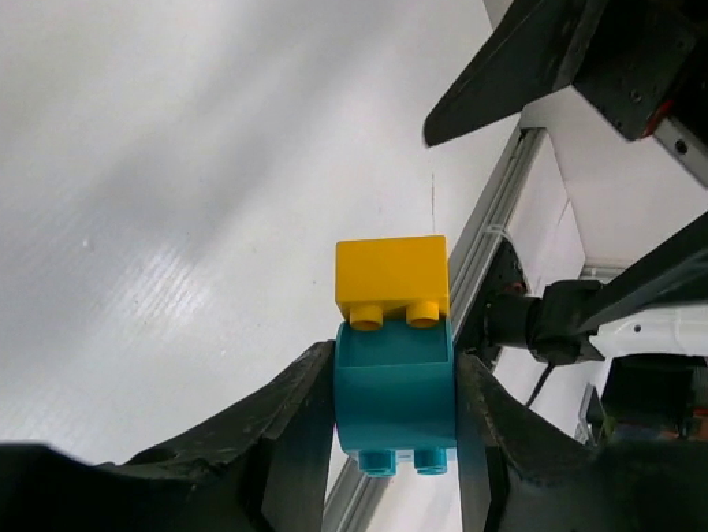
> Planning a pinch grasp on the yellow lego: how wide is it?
3.0 cm
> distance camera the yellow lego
About 14.8 cm from the camera.
